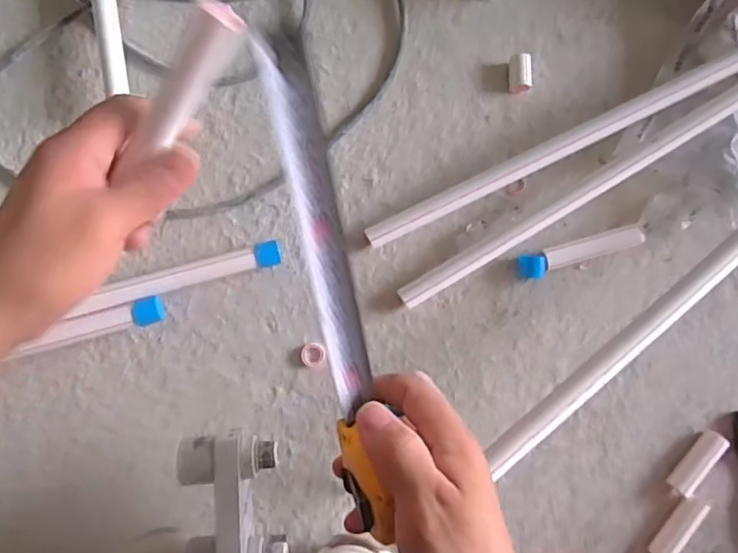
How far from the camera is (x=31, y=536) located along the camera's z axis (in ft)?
1.731

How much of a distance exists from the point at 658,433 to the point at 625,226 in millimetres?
193

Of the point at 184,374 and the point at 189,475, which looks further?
the point at 184,374

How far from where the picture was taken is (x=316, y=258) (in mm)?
310

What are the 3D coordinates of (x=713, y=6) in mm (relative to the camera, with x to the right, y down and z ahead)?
(326, -256, 546)

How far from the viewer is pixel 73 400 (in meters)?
0.538

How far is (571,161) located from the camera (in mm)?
565

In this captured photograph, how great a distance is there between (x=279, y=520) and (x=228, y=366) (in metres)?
0.140

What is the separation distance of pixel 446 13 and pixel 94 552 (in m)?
0.578

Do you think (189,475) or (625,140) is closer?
(189,475)

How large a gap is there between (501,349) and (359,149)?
22.9 centimetres

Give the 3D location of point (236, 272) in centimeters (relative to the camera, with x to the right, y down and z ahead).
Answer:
(-12.1, -0.5, 54.3)

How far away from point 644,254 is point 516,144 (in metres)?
0.162

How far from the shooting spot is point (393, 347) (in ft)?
1.826

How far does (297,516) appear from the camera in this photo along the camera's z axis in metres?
0.543

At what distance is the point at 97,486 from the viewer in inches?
20.85

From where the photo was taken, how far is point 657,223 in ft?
1.871

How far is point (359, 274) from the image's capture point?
0.555m

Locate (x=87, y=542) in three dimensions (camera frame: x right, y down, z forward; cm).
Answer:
(-23.6, 22.0, 52.3)

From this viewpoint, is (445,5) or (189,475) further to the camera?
(445,5)

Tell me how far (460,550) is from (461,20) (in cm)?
47.0
